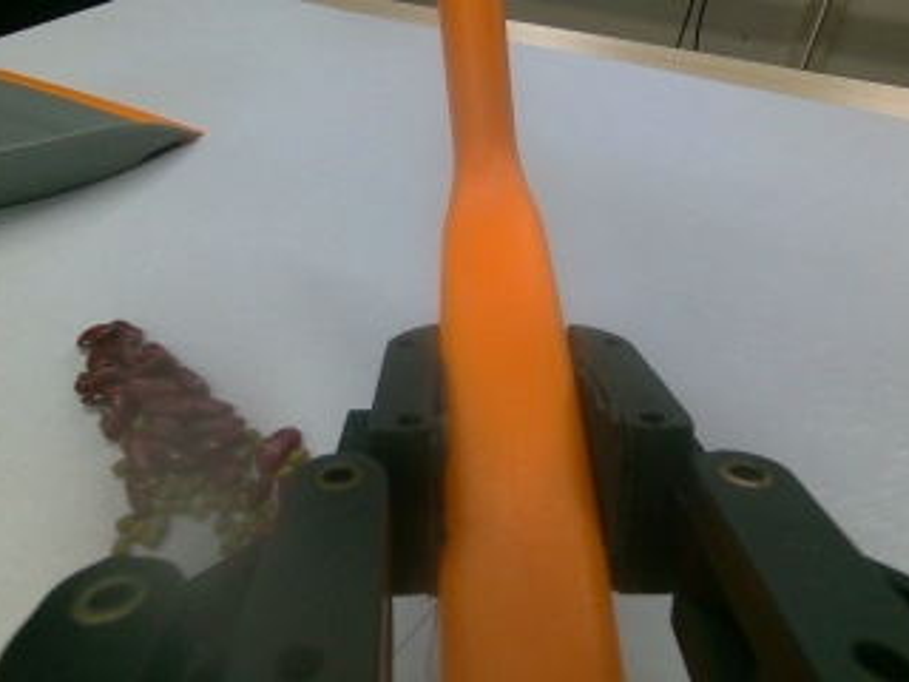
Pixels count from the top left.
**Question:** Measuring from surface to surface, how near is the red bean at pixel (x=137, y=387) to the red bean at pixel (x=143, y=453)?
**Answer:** Approximately 0.6 inches.

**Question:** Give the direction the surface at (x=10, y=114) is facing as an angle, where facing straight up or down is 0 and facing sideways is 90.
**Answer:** Approximately 8°.

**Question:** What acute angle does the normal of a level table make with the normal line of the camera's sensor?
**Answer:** Approximately 46°.

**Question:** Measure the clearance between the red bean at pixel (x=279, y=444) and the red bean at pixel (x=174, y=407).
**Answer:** Approximately 1.1 inches.

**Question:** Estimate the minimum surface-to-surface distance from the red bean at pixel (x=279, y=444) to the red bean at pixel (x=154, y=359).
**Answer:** Approximately 1.9 inches.

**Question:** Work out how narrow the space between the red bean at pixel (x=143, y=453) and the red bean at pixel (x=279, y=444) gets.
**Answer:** Approximately 1.0 inches.

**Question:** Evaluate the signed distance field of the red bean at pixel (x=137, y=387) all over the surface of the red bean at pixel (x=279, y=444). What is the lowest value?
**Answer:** Approximately 1.5 inches.

